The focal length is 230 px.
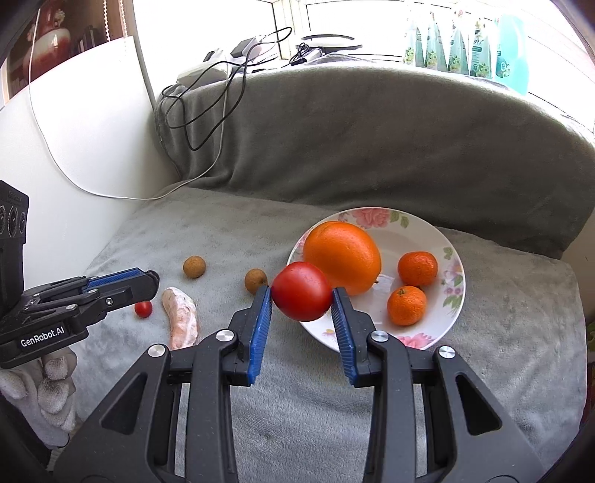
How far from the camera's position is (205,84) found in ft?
1.060

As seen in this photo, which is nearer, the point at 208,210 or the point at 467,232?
the point at 467,232

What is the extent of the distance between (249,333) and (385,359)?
0.050 m

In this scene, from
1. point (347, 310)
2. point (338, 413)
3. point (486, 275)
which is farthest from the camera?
point (486, 275)

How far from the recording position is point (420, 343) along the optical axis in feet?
0.486

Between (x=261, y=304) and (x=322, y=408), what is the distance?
123 mm

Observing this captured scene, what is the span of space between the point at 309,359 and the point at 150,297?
140 millimetres

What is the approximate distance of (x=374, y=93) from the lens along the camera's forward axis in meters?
0.215

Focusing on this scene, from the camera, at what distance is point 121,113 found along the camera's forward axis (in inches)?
12.08

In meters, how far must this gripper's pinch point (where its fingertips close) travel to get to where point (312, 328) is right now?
0.060

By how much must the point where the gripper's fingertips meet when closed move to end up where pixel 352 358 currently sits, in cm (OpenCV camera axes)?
(1.7, 0.7, -5.8)

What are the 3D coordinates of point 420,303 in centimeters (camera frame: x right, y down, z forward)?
(10.2, 5.8, 16.7)

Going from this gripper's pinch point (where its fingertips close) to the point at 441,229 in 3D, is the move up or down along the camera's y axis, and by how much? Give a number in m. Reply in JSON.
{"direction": "up", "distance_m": 0.044}

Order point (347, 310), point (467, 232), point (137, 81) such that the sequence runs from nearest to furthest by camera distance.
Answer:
point (347, 310) < point (467, 232) < point (137, 81)

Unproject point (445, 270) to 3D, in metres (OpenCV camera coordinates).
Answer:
(0.147, 0.036, 0.197)

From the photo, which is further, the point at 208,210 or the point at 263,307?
the point at 208,210

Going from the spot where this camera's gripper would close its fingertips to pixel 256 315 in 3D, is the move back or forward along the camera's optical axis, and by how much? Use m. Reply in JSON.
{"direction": "back", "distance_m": 0.038}

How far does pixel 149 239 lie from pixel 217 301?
202mm

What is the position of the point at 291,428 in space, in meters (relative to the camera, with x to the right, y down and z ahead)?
(-0.007, 0.153, 0.132)

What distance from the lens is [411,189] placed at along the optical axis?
27.4 cm

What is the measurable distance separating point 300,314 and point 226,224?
0.246 meters

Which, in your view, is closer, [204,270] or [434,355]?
[434,355]

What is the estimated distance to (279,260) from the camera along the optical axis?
0.266m

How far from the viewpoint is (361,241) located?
7.44 inches

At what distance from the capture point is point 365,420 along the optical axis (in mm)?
132

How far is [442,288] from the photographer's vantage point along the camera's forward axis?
187 mm

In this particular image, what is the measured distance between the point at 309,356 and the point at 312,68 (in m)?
0.315
